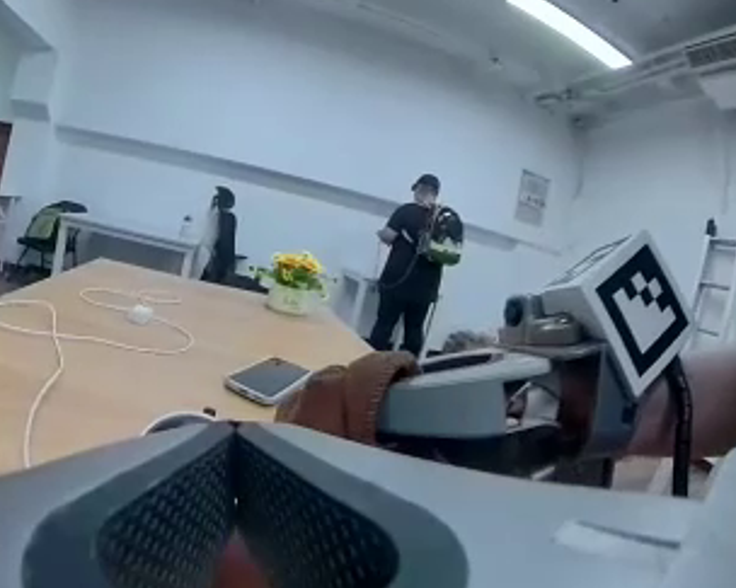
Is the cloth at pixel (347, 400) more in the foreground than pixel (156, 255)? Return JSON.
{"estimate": true}
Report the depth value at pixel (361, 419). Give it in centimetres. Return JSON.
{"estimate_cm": 18.2}
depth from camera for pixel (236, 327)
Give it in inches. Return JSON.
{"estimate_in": 29.9}
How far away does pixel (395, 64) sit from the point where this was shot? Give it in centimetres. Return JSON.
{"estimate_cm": 318.9}
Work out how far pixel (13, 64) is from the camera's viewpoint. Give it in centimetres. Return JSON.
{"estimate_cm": 183.4}
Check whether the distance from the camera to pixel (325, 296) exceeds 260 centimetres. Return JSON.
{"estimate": false}
